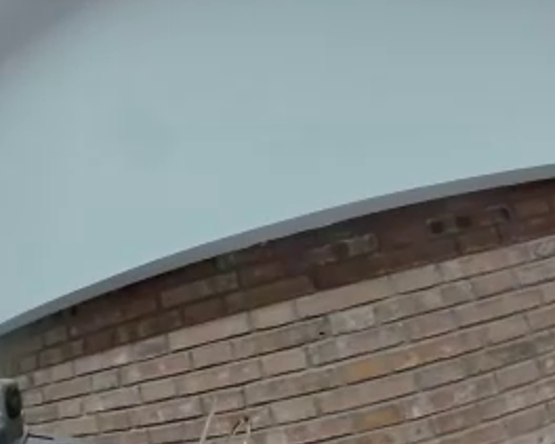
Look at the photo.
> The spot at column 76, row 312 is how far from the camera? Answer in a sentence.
The range from the camera to the spot at column 76, row 312 is 92.3 cm.
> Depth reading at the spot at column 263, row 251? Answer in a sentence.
From the viewpoint of this photo, the spot at column 263, row 251 is 81.6 cm away.
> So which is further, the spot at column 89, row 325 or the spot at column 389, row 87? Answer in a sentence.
Out of the spot at column 89, row 325 and the spot at column 389, row 87, the one further from the camera is the spot at column 89, row 325.
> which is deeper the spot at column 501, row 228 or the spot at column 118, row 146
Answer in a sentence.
When the spot at column 501, row 228 and the spot at column 118, row 146 are compared by camera distance, the farther is the spot at column 118, row 146.
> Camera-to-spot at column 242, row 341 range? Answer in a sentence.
From the look of it, the spot at column 242, row 341 is 74.8 cm from the camera.
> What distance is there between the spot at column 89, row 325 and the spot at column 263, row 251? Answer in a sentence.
The distance separating the spot at column 89, row 325 and the spot at column 263, row 251 is roughly 58.1 cm.
